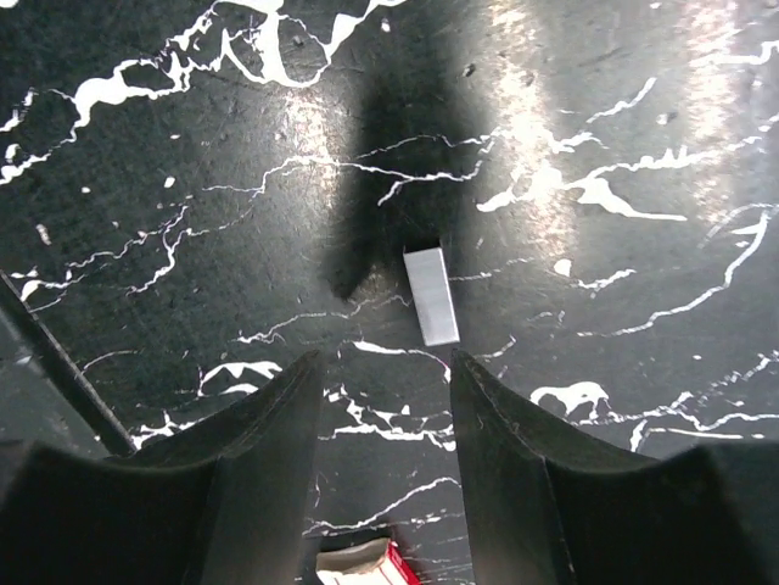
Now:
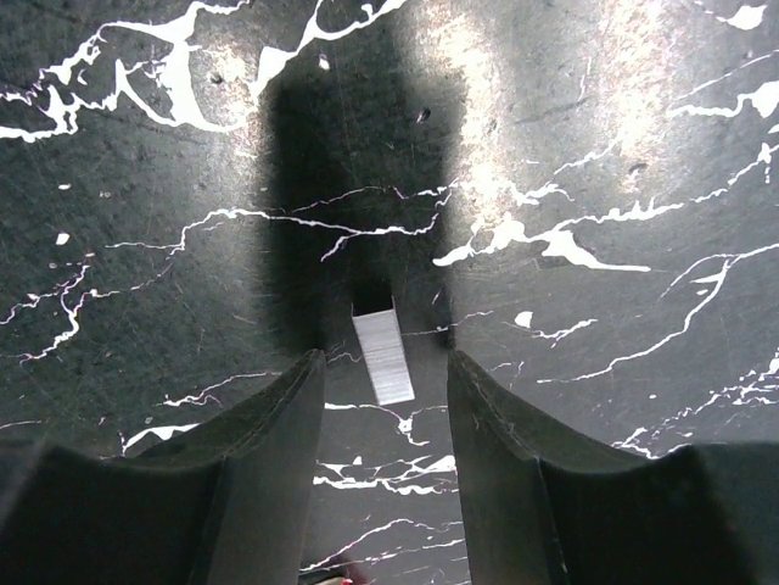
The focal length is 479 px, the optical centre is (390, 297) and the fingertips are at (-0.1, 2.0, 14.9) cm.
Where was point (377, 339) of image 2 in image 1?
[426, 279]
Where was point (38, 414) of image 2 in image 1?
[135, 345]
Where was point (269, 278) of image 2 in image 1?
[333, 220]
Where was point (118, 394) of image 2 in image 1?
[201, 328]
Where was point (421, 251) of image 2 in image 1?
[467, 197]
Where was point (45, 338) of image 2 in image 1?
[147, 272]
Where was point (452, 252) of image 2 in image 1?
[494, 198]
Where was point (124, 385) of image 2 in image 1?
[207, 320]
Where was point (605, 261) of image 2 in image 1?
[640, 209]
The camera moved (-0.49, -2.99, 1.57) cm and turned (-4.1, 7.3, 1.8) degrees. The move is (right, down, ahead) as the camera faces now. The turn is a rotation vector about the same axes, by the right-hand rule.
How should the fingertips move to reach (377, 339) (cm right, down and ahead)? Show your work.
In image 1: (426, 279)
Lens distortion: small
With the camera's turn undone = (426, 279) rotated by (4.1, -7.3, -1.8) degrees = (364, 244)
Shift in y = 244 - 339 = -95 px
Pixels from centre = 244 - 297 = -53 px
Depth = (focal length * move down - pixels from centre * move ahead) / shift = (479 * (-2.99) - (-53) * 1.57) / (-95) = (-1432.21 - (-83.21)) / (-95) = -1349 / (-95) = 14.2 cm
Right of the camera = (x - centre x) * depth / focal length = (377 - 390) * 14.2 / 479 = -0.4 cm
Down from the camera = (y - centre y) * depth / focal length = (339 - 297) * 14.2 / 479 = 1.2 cm
From the fingertips = (right, down, depth) - fingertips = (-0.4, 1.2, 14.2) - (-0.1, 2.0, 14.9) = (-0.3, -0.8, -0.7) cm
Would the fingertips close on that exact spot? maybe
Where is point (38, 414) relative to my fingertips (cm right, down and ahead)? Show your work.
In image 1: (135, 345)
Lens distortion: small
With the camera's turn undone = (135, 345) rotated by (4.1, -7.3, -1.8) degrees = (53, 323)
Shift in y = 323 - 414 = -91 px
Pixels from centre = 323 - 297 = 26 px
Depth = (focal length * move down - pixels from centre * move ahead) / shift = (479 * (-2.99) - 26 * 1.57) / (-91) = (-1432.21 - 40.82) / (-91) = -1473.03 / (-91) = 16.2 cm
Right of the camera ~ -12.1 cm
Down from the camera ~ 4.0 cm
From the fingertips = (right, down, depth) - fingertips = (-12.1, 4.0, 16.2) - (-0.1, 2.0, 14.9) = (-12.0, 2.0, 1.3) cm
Would the fingertips close on that exact spot? no
